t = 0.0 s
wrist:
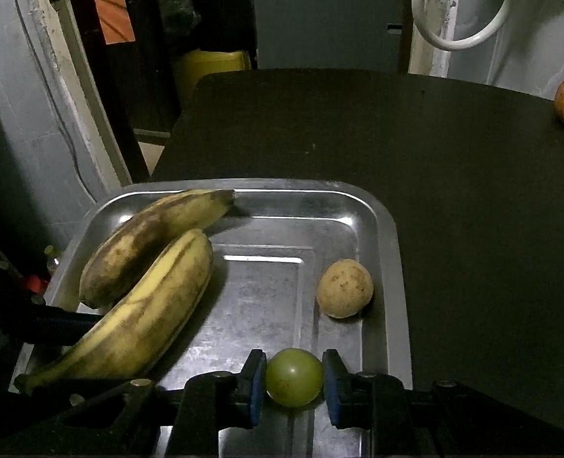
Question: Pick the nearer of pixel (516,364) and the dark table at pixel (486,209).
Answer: It looks like pixel (516,364) is nearer.

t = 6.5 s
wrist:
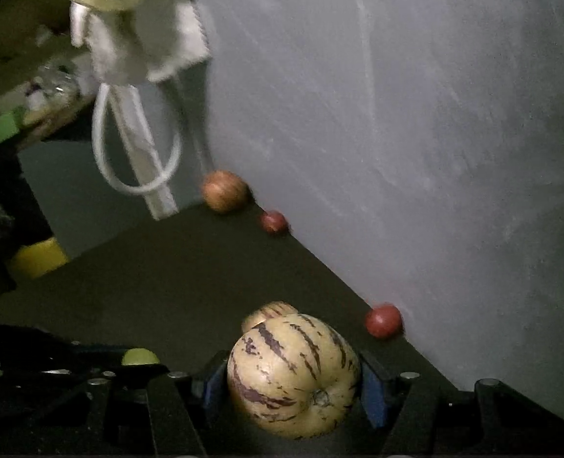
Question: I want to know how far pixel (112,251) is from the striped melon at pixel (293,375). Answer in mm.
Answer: They're about 497 mm apart.

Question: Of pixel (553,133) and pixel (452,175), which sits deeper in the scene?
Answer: pixel (452,175)

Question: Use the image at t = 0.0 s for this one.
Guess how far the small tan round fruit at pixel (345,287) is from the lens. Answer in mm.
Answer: It's 168 mm away.

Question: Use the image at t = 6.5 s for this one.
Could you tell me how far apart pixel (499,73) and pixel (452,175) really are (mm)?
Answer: That's roughly 71 mm.

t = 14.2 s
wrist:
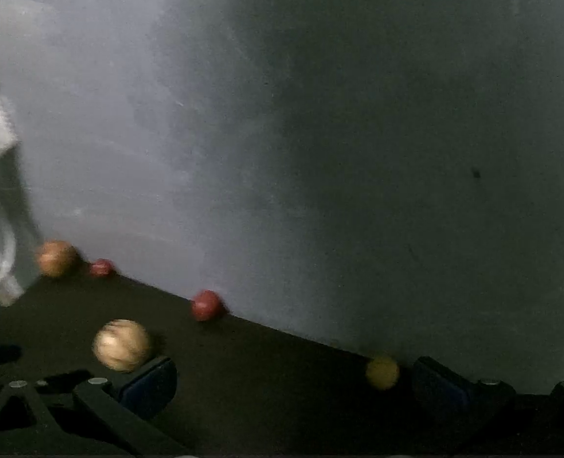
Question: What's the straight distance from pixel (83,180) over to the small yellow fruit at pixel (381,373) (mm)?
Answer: I get 384 mm.

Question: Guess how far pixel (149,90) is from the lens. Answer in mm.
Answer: I'd estimate 258 mm.

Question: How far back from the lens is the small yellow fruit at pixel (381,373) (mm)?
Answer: The small yellow fruit at pixel (381,373) sits about 247 mm away.

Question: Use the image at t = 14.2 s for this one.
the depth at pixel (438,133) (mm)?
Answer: That's 170 mm.

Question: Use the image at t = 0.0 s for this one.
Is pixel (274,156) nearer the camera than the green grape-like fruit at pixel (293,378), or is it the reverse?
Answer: The closer one is the green grape-like fruit at pixel (293,378).

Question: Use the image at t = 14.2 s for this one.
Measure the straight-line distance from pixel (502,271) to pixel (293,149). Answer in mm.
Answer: They're about 147 mm apart.

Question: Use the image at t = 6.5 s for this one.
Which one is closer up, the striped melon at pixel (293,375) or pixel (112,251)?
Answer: That's the striped melon at pixel (293,375).

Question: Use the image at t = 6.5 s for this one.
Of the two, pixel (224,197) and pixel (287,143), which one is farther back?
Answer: Pixel (224,197).

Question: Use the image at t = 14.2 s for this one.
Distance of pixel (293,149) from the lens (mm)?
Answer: Close to 223 mm.

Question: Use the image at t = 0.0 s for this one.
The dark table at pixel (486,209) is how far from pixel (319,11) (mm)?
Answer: Just about 880 mm.

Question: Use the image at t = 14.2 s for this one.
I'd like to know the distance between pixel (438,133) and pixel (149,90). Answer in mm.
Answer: Close to 210 mm.

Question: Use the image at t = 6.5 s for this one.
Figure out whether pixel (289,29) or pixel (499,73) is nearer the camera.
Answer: The nearer one is pixel (499,73).

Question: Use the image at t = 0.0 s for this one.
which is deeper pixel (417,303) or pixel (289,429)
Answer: Pixel (417,303) lies farther out.

